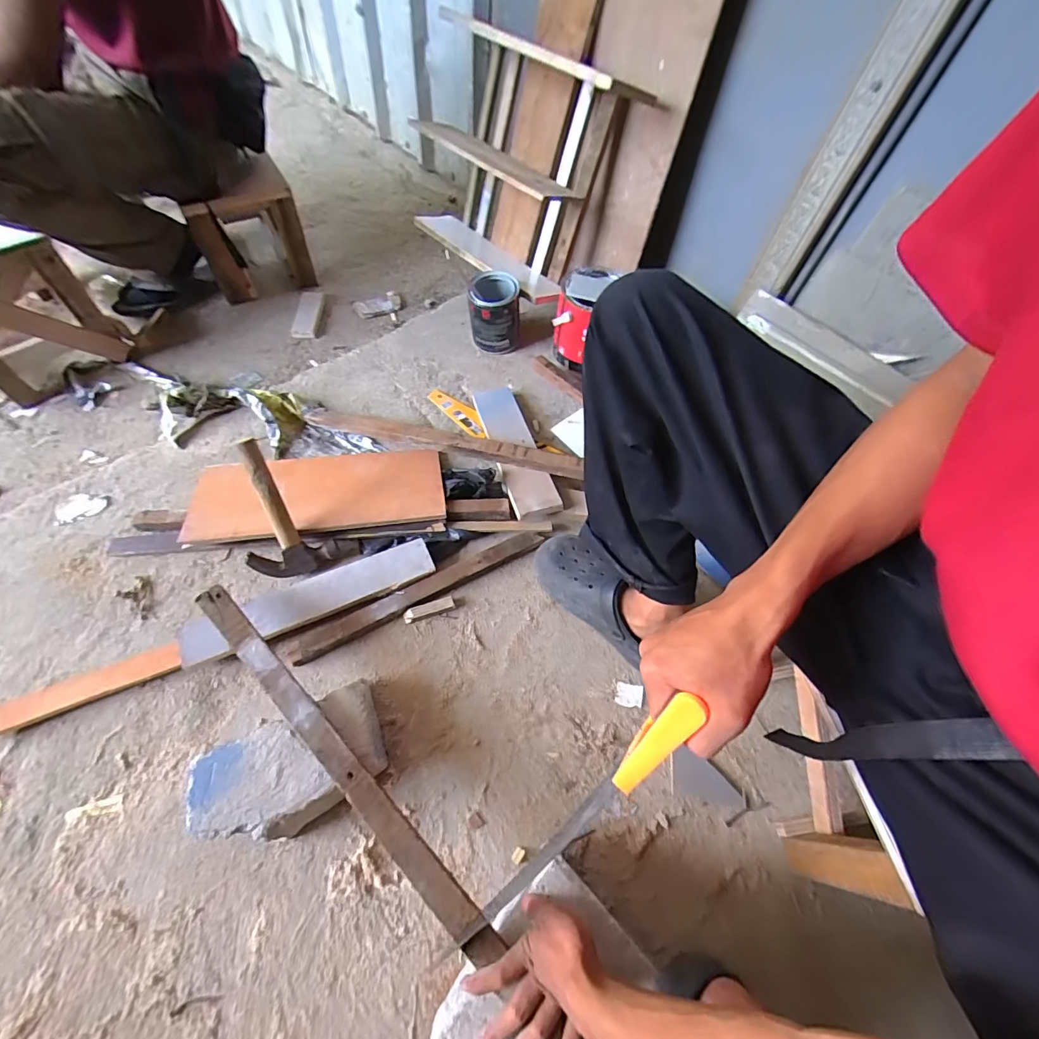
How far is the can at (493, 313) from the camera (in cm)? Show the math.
Endpoints: (494, 271), (493, 354)
Actual size ≈ 18.0 cm
Size in pixels = sqrt((494 - 493)^2 + (354 - 271)^2) = 83 px
Focal length ≈ 460 px
Distance from the camera = focal length * actual size / size in pixels = 460 * 18.0 / 83 = 99.8 cm
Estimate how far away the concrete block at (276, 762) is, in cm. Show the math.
Endpoints: (185, 821), (382, 733)
Actual size ≈ 26.8 cm
Size in pixels = sqrt((382 - 185)^2 + (821 - 733)^2) = 216 px
Distance from the camera = focal length * actual size / size in pixels = 460 * 26.8 / 216 = 57.1 cm
